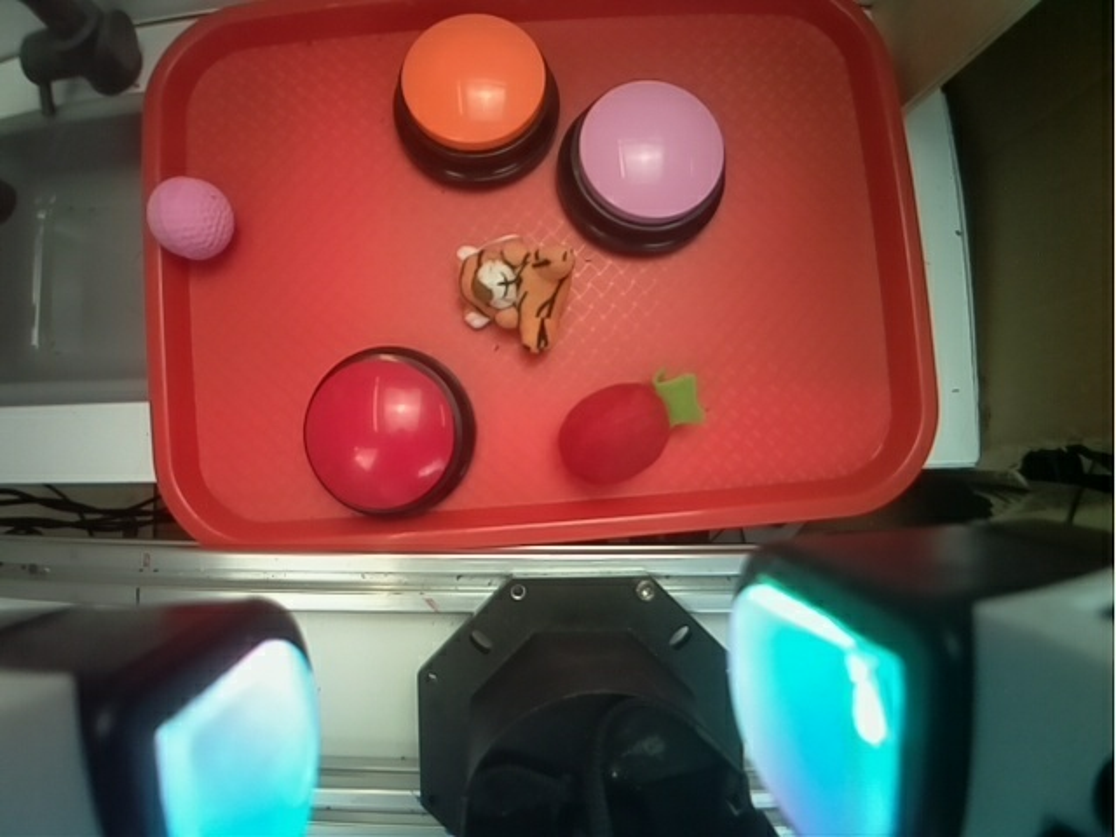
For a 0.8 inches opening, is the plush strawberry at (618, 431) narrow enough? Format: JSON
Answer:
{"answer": false}
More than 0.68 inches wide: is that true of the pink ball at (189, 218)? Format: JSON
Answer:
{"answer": true}
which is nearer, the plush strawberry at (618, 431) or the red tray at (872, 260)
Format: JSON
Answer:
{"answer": "plush strawberry"}
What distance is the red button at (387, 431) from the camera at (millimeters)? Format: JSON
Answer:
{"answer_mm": 267}
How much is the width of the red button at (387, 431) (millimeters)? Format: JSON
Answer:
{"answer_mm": 82}
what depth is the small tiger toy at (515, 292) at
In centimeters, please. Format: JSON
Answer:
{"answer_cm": 27.5}
